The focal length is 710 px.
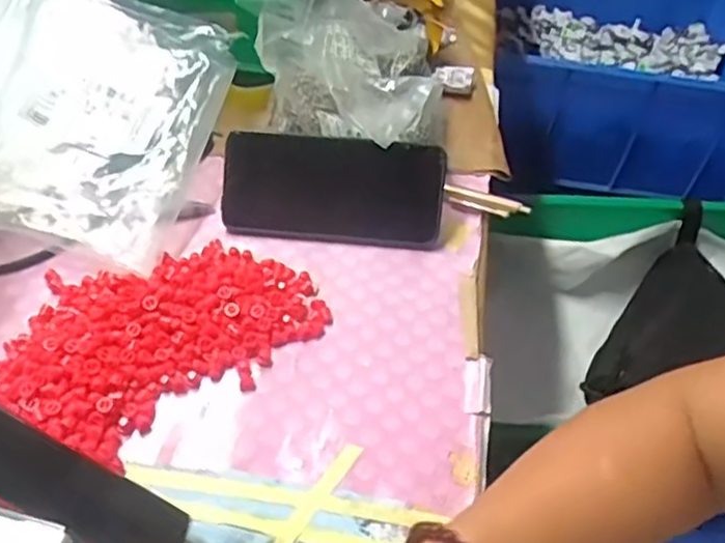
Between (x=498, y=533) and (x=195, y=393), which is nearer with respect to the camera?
(x=498, y=533)

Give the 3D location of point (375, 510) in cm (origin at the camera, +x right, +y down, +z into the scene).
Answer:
(0.7, 13.4, 39.9)

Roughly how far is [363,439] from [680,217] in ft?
2.477

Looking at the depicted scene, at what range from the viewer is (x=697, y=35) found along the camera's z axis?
1.531m

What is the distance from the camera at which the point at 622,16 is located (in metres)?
1.636

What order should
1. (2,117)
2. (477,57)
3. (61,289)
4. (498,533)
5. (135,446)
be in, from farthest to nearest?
(477,57)
(2,117)
(61,289)
(135,446)
(498,533)

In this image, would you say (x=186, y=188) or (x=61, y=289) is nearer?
(x=61, y=289)

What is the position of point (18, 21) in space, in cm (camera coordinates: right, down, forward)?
(-30.4, -22.1, 61.2)

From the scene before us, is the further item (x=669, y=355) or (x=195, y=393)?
(x=669, y=355)

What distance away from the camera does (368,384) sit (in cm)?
45.9

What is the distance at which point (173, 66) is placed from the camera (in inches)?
23.92

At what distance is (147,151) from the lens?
1.811 feet

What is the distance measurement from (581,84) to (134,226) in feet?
2.845

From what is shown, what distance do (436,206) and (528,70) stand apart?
71.4 centimetres

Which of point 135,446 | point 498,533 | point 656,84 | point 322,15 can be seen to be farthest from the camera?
point 656,84

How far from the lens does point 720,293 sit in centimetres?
96.2

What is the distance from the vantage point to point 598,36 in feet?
5.055

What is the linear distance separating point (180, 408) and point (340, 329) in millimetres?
121

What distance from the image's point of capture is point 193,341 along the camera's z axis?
0.466 metres

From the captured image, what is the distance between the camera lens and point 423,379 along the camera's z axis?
0.467m

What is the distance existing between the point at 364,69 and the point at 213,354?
0.962ft

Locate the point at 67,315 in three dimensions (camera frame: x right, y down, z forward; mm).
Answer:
(-200, 30, 473)

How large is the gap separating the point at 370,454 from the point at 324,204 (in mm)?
211
